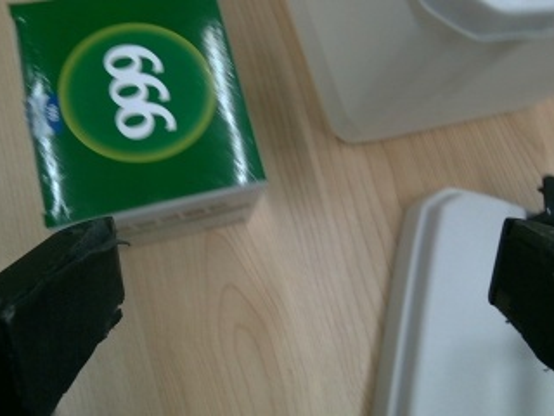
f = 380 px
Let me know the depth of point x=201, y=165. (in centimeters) 13.2
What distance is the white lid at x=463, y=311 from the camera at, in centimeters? 18.8
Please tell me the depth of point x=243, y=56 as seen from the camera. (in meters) 0.228
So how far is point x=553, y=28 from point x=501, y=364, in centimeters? 15.3
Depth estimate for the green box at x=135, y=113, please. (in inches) 5.2
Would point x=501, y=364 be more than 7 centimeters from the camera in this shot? yep
